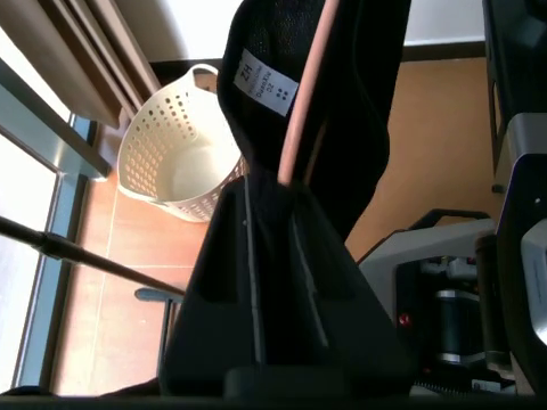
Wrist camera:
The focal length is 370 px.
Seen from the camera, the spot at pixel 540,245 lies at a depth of 39.4 cm.
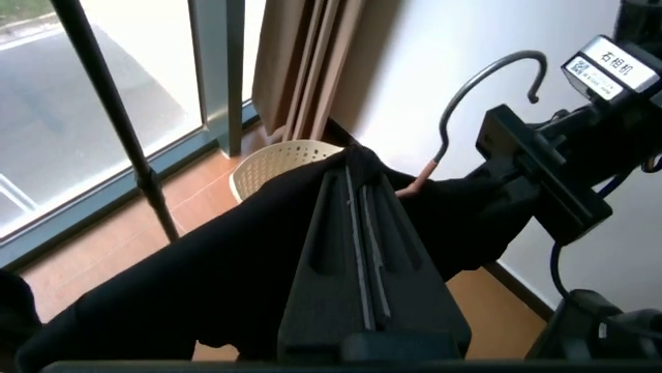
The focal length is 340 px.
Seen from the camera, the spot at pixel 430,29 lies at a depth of 108.9 cm.
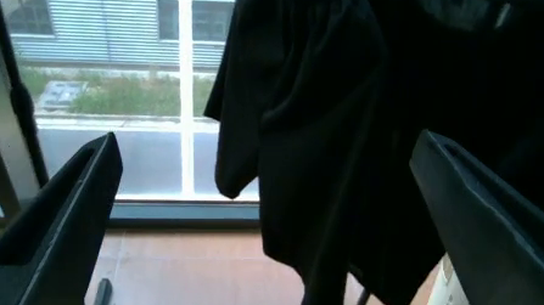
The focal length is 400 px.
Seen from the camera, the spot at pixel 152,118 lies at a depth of 126.3 cm.
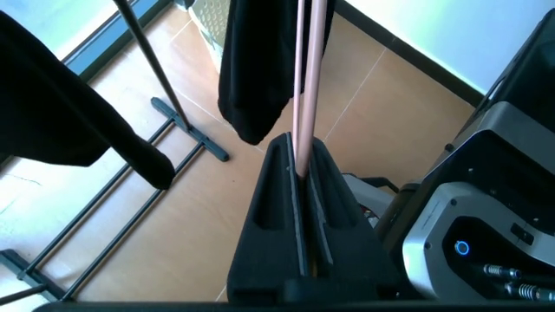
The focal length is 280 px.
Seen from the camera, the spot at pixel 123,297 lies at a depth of 102.7 cm.
